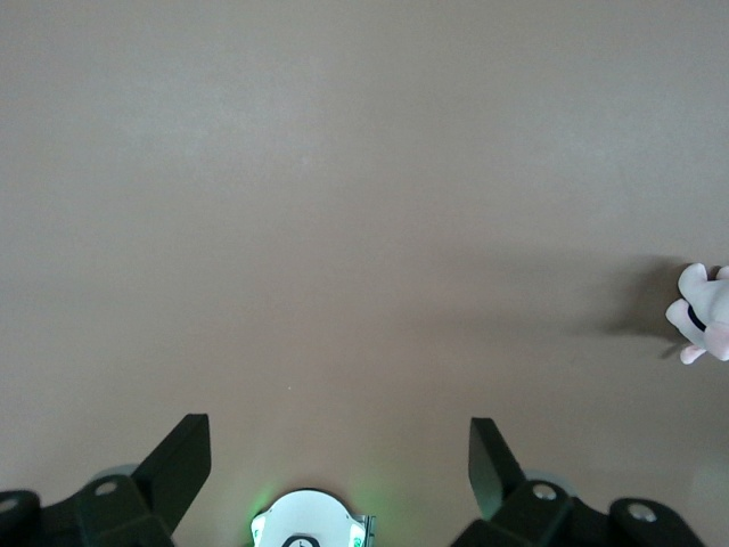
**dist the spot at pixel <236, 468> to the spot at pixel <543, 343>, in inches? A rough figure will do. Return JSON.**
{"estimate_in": 20}

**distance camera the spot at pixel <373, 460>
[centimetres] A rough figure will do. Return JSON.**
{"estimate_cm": 68}

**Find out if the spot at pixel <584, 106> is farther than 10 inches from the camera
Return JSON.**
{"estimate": true}

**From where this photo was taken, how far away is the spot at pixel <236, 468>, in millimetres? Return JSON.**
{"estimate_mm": 684}

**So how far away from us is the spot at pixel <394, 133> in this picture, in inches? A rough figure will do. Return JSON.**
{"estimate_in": 23}

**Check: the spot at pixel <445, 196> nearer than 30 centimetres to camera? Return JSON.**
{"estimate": false}

